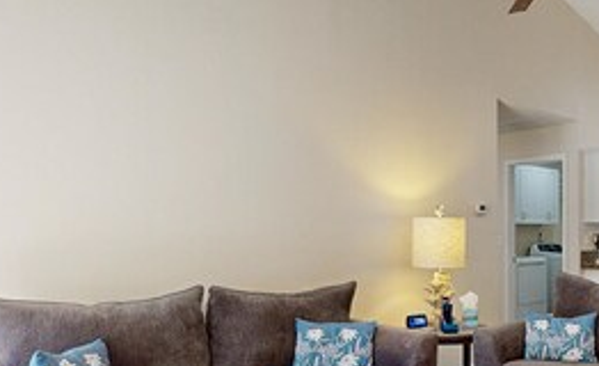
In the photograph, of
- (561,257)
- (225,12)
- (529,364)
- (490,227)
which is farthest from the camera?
(561,257)

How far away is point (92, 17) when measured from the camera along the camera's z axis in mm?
3545

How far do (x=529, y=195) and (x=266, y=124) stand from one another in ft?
12.7

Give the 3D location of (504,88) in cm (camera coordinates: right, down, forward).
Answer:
(176, -82, 516)

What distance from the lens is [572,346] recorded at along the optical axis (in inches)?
125

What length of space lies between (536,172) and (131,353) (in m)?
5.19

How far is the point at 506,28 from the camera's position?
205 inches

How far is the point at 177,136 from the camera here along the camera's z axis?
372 cm

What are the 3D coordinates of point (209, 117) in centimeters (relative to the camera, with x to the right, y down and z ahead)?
(-47, -36, 382)

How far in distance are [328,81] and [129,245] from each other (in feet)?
5.32

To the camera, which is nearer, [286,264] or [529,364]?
[529,364]

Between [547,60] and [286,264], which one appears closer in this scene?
[286,264]

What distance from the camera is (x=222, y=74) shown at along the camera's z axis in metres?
3.88

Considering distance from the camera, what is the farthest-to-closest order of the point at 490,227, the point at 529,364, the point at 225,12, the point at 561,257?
1. the point at 561,257
2. the point at 490,227
3. the point at 225,12
4. the point at 529,364

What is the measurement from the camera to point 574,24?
19.2ft

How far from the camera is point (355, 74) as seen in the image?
14.3 feet

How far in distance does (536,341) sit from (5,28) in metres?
3.08

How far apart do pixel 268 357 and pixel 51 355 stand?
1.09 meters

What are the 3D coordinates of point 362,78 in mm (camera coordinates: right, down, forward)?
(469, -713, 4384)

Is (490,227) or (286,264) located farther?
(490,227)

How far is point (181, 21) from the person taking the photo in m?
3.78

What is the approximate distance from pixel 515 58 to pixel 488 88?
1.58 ft

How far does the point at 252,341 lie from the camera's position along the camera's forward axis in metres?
3.40
